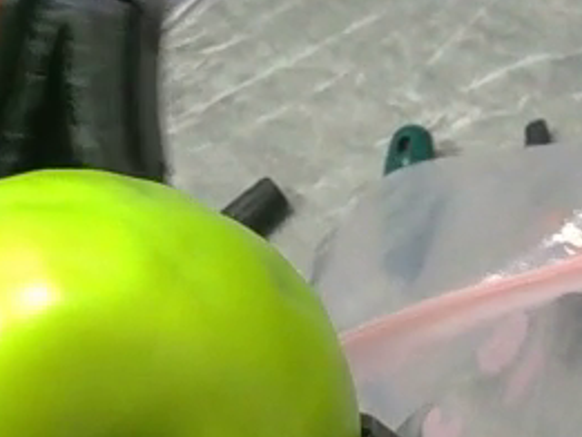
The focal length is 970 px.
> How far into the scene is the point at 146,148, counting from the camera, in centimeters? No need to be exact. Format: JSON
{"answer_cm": 21}
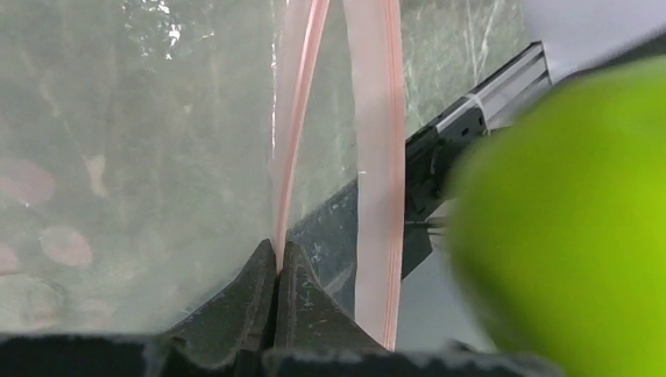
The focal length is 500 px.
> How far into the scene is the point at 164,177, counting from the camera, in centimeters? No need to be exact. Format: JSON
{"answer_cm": 37}
